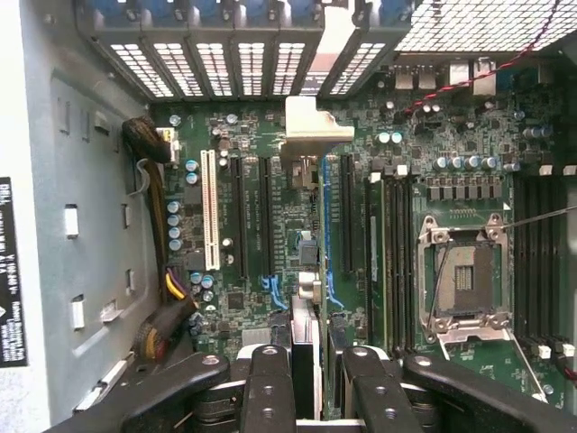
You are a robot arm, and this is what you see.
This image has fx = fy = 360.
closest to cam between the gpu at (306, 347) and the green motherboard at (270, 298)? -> The gpu
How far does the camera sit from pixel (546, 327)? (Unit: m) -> About 0.290 m
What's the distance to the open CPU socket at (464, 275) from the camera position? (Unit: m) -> About 0.284 m
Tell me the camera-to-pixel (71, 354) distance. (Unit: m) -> About 0.140 m
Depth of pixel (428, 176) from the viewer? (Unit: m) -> About 0.279 m
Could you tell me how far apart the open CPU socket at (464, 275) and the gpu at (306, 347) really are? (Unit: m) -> About 0.208 m
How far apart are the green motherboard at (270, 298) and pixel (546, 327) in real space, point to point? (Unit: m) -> About 0.230 m
